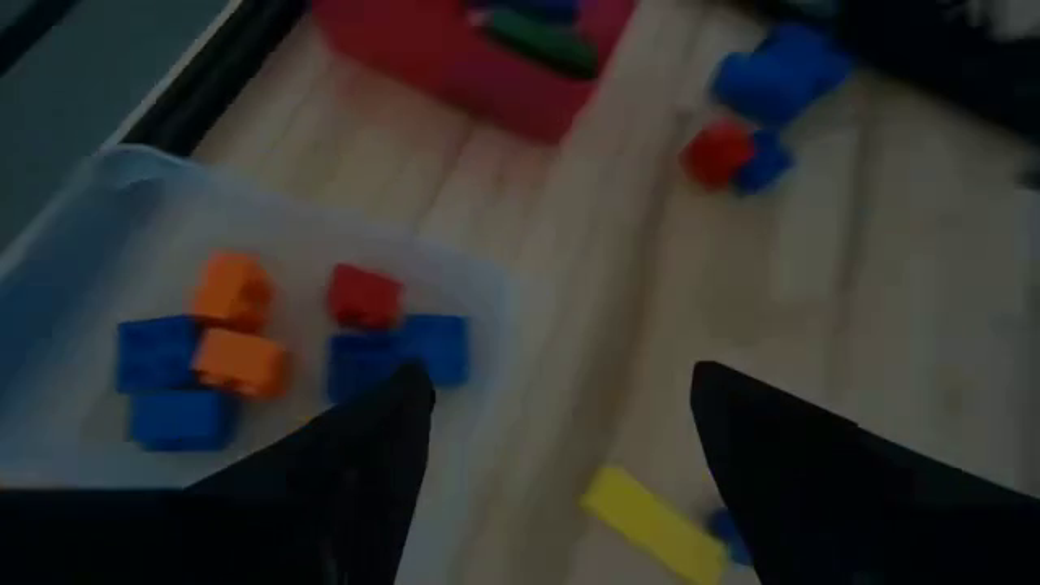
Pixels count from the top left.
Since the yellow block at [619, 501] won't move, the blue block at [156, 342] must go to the right in the image to meet it.
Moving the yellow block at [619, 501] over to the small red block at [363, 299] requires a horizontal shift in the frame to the left.
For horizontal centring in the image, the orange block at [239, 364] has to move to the right.
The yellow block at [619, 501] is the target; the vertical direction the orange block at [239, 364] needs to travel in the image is down.
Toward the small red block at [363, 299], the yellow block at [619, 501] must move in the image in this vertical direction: up.
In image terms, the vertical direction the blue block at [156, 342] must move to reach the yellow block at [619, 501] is down.
